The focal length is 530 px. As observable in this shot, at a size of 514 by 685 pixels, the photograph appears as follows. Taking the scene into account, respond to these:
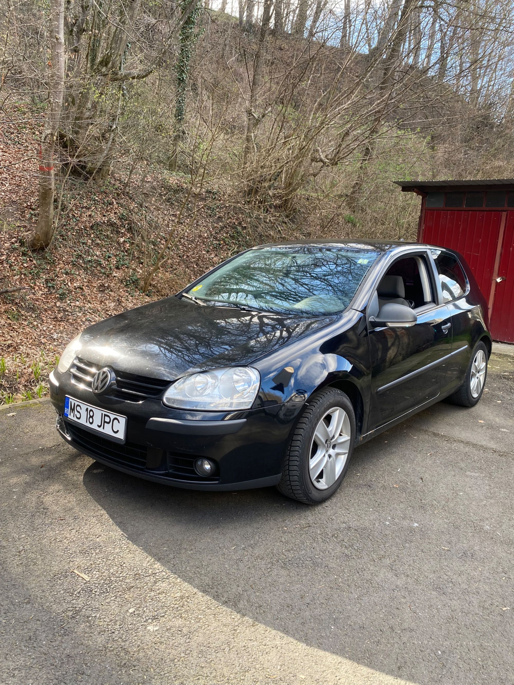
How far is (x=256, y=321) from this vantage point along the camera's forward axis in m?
3.37

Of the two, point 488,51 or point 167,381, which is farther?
point 488,51

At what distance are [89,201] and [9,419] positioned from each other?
282 inches

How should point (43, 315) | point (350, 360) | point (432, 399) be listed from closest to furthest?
point (350, 360) → point (432, 399) → point (43, 315)

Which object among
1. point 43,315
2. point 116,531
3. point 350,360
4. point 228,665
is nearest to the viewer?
point 228,665

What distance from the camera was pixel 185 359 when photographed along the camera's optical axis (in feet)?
9.59

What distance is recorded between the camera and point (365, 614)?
2.32 meters

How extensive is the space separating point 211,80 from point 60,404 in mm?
9856

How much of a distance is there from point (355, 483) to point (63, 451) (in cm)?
200

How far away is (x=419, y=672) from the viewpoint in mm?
2027

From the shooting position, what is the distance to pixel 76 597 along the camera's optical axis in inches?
90.3

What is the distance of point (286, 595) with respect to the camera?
2398mm

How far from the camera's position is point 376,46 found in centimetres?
1156

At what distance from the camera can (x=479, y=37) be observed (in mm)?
12219

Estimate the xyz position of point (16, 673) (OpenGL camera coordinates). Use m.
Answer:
(-0.85, -1.17, -1.87)

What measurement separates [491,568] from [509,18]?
45.6 feet

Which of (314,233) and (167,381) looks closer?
(167,381)

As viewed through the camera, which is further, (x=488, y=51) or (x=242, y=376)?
(x=488, y=51)

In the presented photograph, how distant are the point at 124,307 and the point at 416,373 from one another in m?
6.01

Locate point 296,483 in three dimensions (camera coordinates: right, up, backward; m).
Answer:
(0.22, -0.79, -2.97)

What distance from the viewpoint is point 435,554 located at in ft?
9.17

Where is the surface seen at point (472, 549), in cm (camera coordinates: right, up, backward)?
(116, -111, -287)

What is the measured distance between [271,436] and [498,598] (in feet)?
4.27
